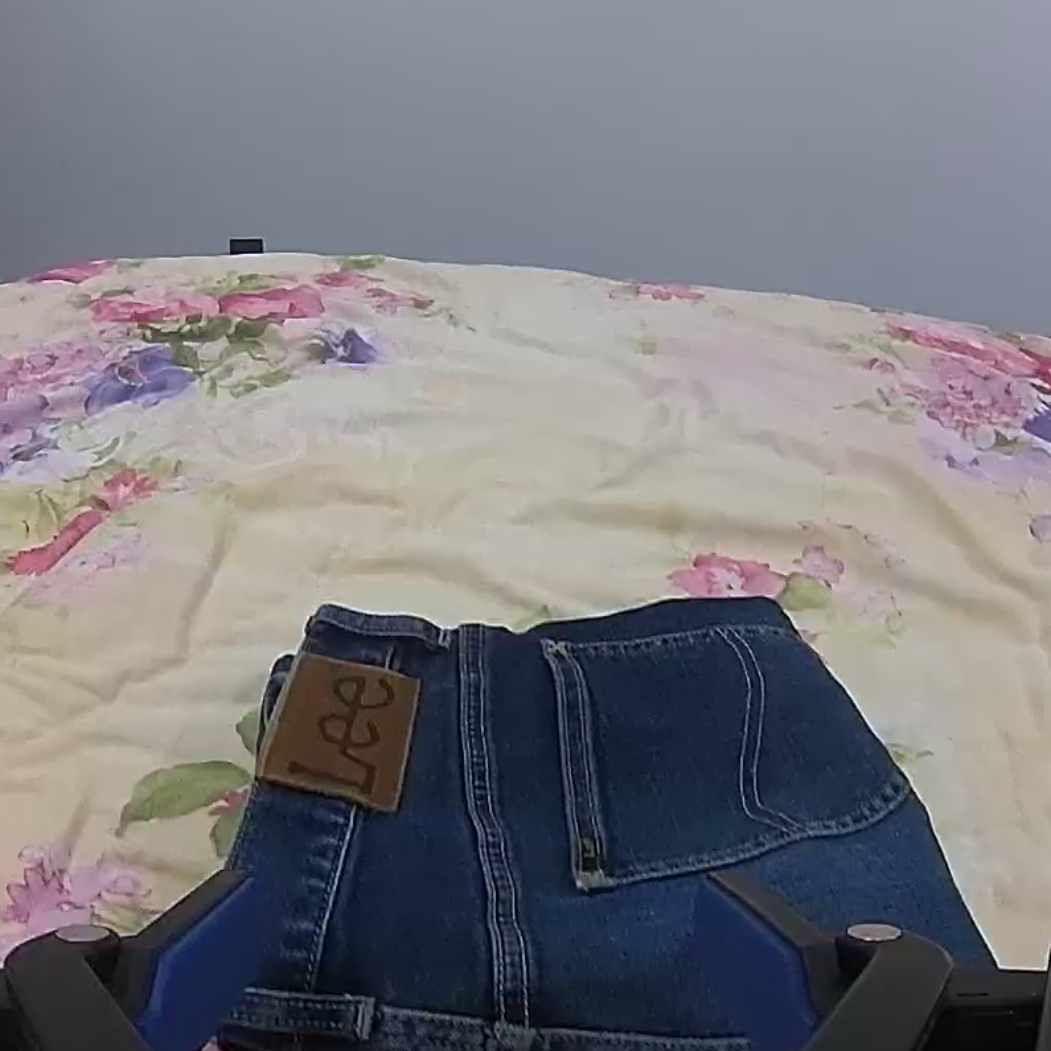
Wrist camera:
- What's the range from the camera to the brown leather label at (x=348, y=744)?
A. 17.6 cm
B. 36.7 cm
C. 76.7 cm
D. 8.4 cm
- B
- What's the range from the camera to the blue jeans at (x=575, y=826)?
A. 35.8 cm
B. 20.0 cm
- A
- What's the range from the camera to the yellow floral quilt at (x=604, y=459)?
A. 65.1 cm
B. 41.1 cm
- A
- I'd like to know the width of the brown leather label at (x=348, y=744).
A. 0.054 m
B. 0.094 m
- A
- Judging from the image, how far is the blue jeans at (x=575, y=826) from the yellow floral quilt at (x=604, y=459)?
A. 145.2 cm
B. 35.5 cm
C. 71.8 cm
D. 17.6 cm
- B
